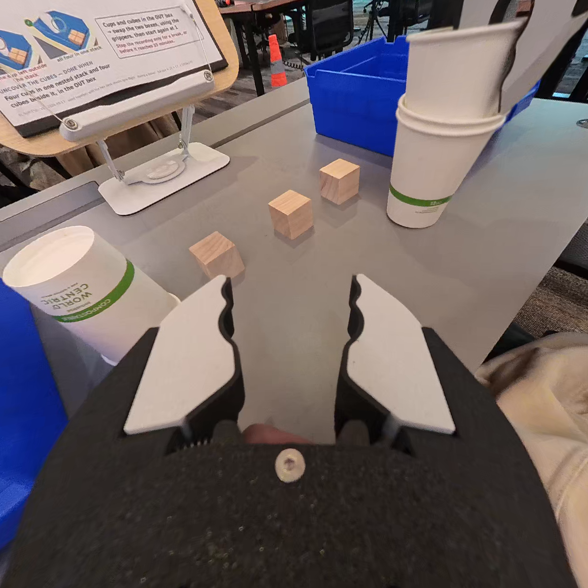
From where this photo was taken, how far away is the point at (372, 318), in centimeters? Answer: Approx. 9.4 cm
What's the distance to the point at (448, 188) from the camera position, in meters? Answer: Approx. 0.250 m
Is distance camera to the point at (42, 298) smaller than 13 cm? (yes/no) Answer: No
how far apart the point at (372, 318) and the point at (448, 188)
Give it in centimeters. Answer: Approx. 23.3 cm
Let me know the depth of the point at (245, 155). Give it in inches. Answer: Approx. 19.0 in
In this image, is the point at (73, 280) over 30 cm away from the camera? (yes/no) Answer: No
